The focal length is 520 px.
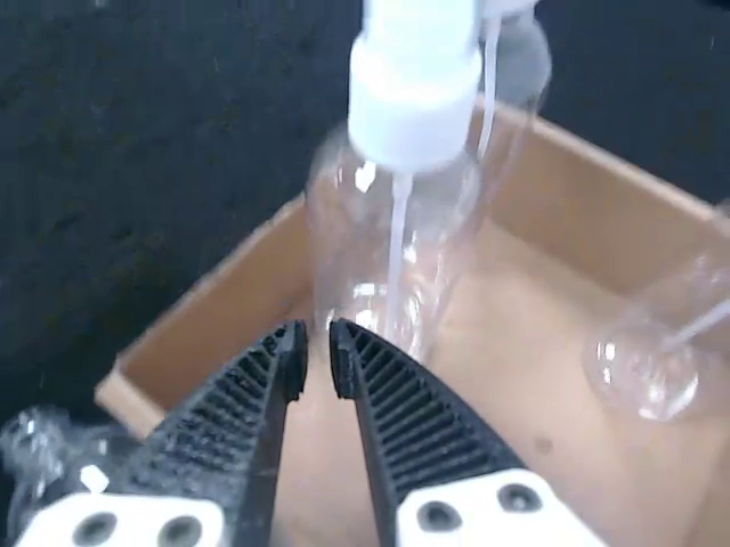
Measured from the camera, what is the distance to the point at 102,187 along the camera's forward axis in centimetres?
21.9

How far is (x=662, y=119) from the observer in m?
0.25

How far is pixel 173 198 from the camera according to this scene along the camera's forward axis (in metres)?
0.22

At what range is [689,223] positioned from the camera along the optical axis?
0.17 metres

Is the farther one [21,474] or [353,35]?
[353,35]

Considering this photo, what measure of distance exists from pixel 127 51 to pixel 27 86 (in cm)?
4.9

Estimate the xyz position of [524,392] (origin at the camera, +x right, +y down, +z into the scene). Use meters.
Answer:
(0.059, 0.045, 0.186)

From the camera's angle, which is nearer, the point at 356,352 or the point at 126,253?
the point at 356,352

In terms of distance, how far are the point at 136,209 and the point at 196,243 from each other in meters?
0.03

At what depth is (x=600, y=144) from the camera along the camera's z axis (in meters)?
0.24

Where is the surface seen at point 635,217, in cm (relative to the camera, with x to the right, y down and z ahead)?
(9.4, -1.7, 17.7)

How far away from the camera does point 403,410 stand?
95 mm

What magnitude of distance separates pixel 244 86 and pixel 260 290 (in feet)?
0.41

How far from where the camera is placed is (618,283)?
0.655 ft

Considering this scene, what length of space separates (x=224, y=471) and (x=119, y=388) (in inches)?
2.31

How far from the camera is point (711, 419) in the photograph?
0.18 meters

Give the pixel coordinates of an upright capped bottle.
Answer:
(394,228)

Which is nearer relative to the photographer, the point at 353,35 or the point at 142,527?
the point at 142,527
